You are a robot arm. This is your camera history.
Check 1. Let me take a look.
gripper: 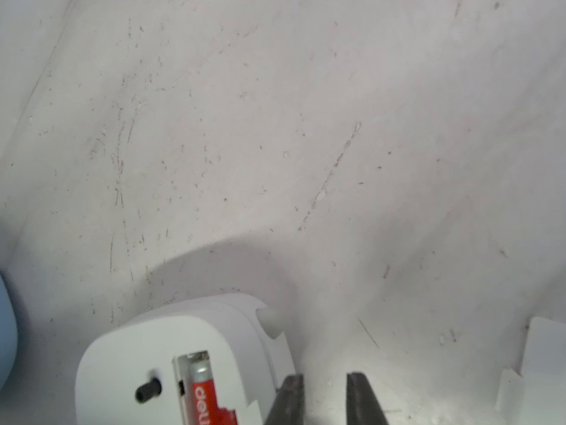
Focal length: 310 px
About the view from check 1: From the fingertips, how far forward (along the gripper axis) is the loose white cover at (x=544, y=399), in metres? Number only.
0.011
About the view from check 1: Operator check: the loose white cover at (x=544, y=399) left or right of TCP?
right
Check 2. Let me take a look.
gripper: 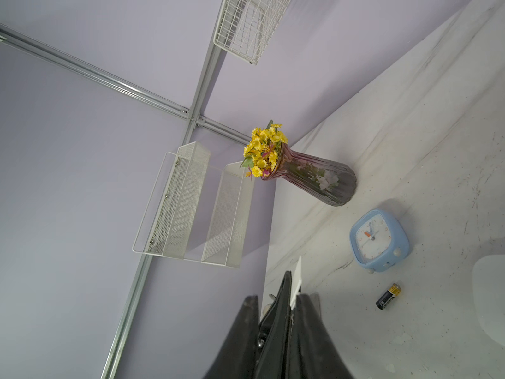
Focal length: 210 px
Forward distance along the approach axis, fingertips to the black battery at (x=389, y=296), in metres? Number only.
0.182
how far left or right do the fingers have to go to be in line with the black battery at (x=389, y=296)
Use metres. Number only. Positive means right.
0.193
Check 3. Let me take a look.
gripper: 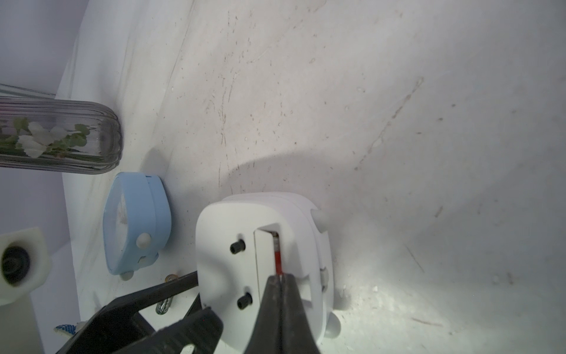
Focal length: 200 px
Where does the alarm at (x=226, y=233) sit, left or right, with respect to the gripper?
left
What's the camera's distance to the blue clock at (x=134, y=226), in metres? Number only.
0.189
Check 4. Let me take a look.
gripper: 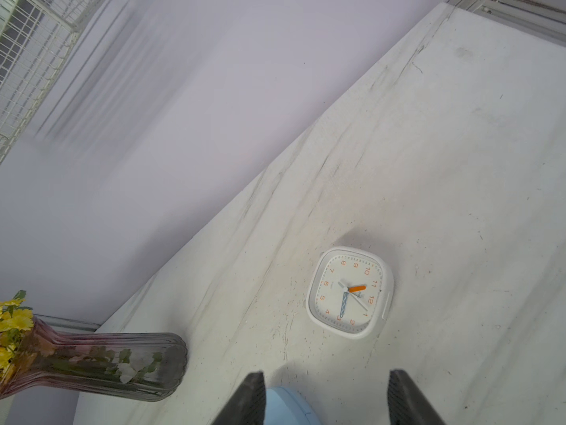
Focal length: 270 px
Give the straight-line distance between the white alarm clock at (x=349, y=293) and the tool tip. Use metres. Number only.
0.211
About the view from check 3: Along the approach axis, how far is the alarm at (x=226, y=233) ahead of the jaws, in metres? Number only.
0.031
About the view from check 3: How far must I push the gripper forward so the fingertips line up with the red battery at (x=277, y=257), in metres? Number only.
0.010
